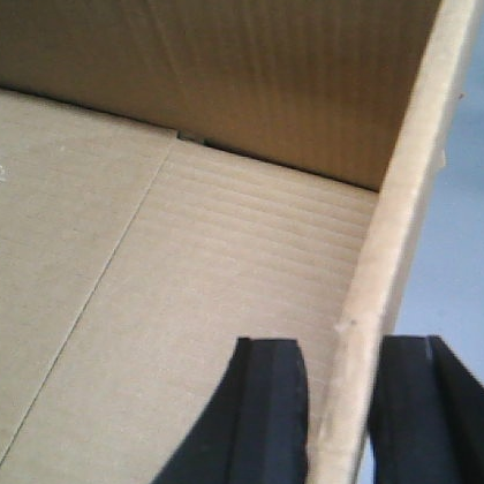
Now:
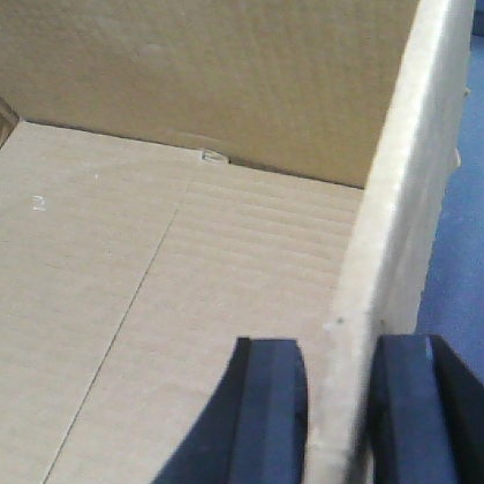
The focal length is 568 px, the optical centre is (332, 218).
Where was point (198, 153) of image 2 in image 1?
[173, 133]
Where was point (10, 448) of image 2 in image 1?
out of view
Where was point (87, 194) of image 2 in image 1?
[50, 167]
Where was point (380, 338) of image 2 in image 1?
on the gripper
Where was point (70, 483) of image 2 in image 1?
out of view
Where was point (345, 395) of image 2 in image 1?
moved
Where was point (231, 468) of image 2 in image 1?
on the gripper
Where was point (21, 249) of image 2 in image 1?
out of view
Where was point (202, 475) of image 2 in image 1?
on the gripper
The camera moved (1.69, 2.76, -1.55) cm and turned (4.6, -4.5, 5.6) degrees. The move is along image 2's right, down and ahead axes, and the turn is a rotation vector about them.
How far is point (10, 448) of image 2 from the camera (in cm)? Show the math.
In image 1: out of view, so can't triangulate
Estimated depth ≈ 28.2 cm
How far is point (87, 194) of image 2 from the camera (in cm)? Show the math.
In image 1: (50, 167)
Lens distortion: small
Without the rotation = (50, 167) rotated by (-4.6, 4.5, -5.6) degrees = (103, 238)
Disparity in y = 238 - 194 = 44 px
Pixels from centre = 238 - 218 = 20 px
Depth = (focal length · move down - pixels from centre · move ahead) / disparity = (568 · 2.76 - 20 · (-1.55)) / 44 = (1567.68 - (-31)) / 44 = 1598.68 / 44 = 36.3 cm
